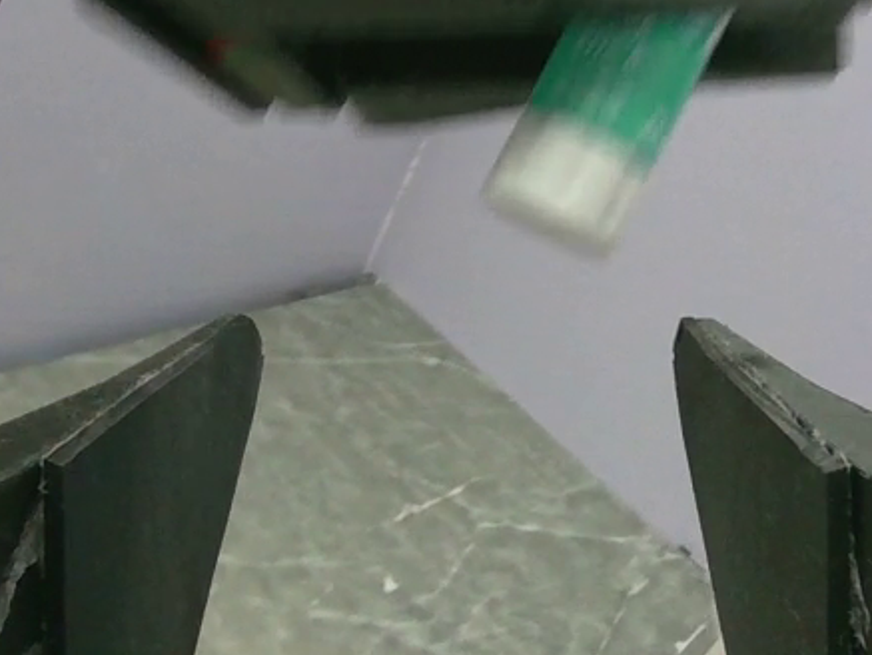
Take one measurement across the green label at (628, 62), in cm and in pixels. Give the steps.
True size: about 1.8 cm
Opposite edges: (567, 29), (690, 95)
Apparent size = sqrt((690 - 567)^2 + (95 - 29)^2) = 140 px
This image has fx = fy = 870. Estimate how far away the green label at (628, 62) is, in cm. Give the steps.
Distance = focal length * true size / apparent size = 870 * 1.8 / 140 = 11.2 cm
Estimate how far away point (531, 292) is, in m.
0.898
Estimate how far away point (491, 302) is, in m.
0.934
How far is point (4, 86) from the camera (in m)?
0.600
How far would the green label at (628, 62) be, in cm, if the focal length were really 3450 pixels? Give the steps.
Distance = focal length * true size / apparent size = 3450 * 1.8 / 140 = 44.4 cm
